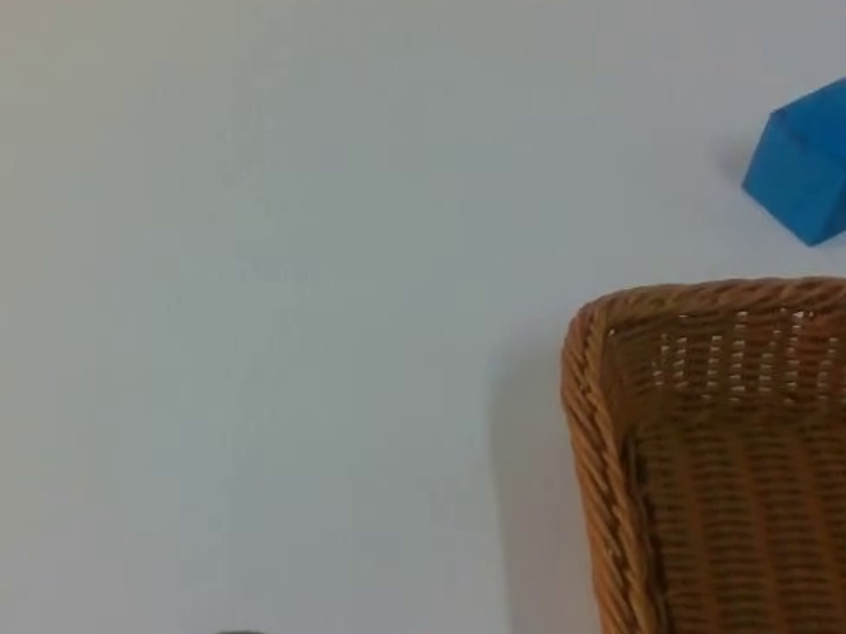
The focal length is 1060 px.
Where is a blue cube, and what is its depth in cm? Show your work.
Location: (798, 168)
Endpoints: (794, 101), (794, 232)
Size in pixels = 232 - 101 = 131 px
True size ≈ 6.1 cm
Depth = focal length × true size / size in pixels = 1060 × 6.1 / 131 = 49.4 cm
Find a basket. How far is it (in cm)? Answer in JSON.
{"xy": [704, 388], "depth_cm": 44.4}
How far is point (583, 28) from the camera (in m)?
0.618
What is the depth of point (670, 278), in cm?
50.8
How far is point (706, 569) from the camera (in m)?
0.412
